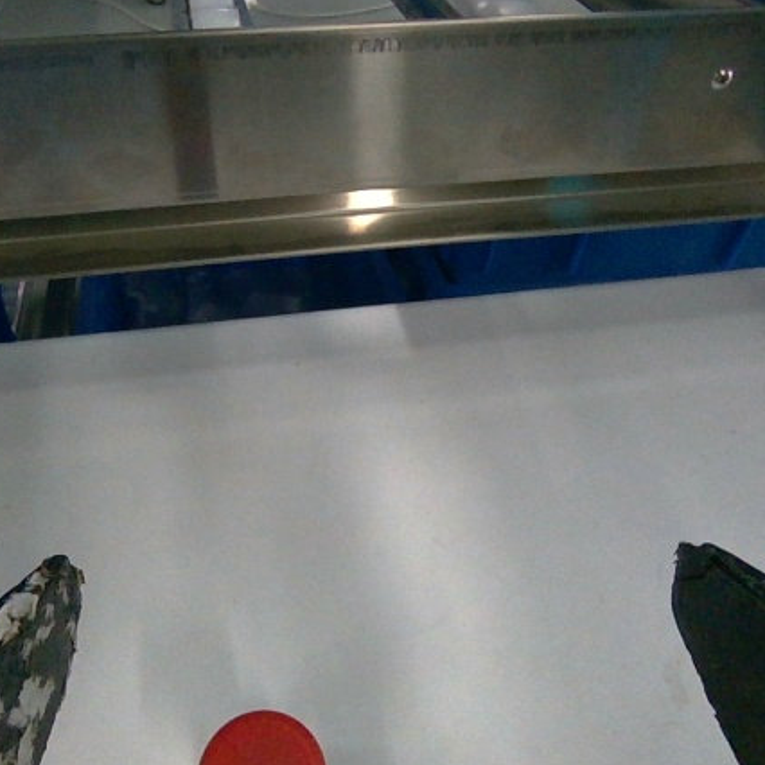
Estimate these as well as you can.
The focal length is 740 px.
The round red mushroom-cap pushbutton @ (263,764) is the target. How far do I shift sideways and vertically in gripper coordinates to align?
Left 2.6 cm, down 12.2 cm

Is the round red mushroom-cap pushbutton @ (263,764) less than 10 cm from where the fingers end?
No

